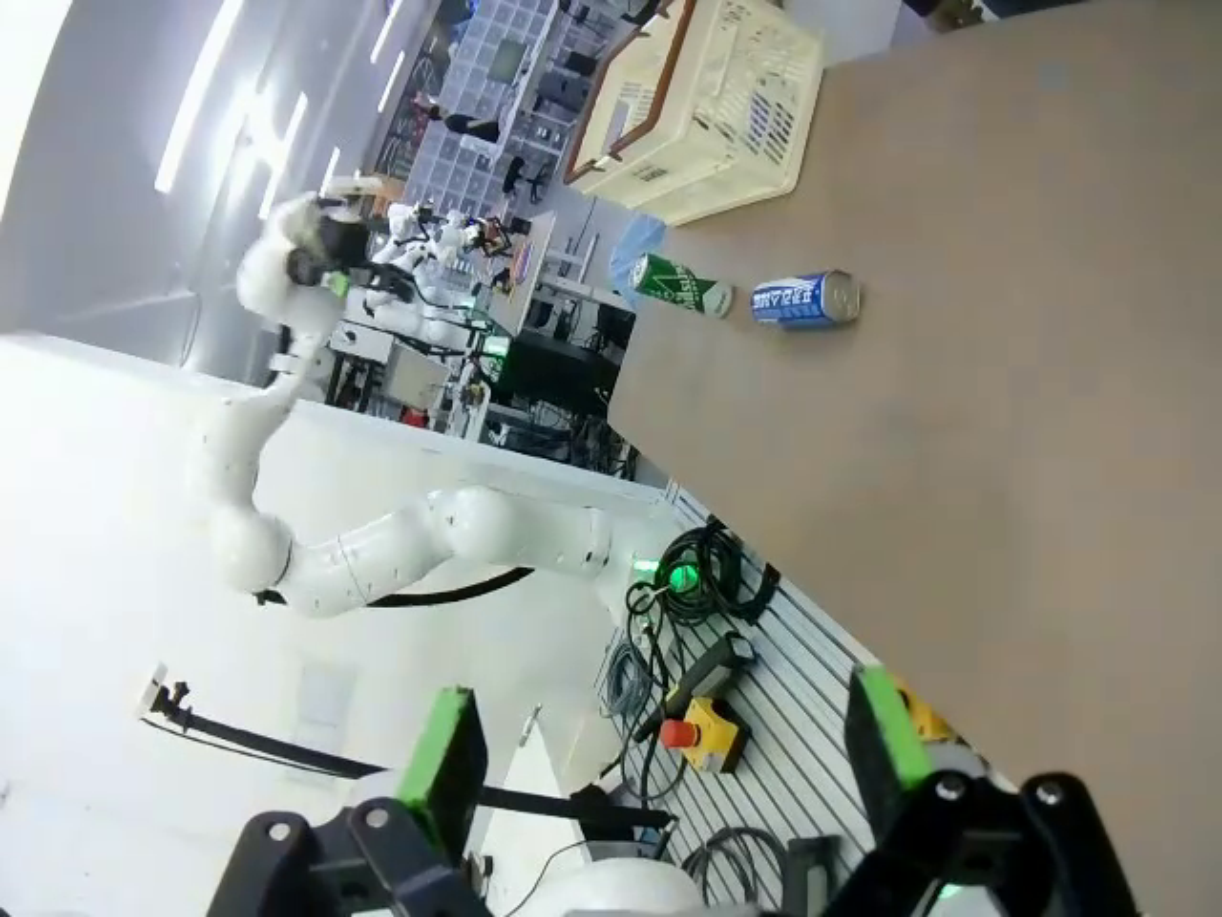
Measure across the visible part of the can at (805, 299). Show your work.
Actual size ≈ 5.3 cm
Edge pixels: (802, 276), (809, 326)
Size in the image = √((809 − 802)² + (326 − 276)²) = 50 px
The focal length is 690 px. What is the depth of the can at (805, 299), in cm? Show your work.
Distance from the camera = focal length × actual size ÷ size in the image = 690 × 5.3 ÷ 50 = 73.1 cm
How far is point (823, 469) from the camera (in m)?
0.69
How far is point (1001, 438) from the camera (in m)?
0.46
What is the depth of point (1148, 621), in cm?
30.7
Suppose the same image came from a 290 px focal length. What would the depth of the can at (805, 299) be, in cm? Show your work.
Distance from the camera = focal length × actual size ÷ size in the image = 290 × 5.3 ÷ 50 = 30.7 cm
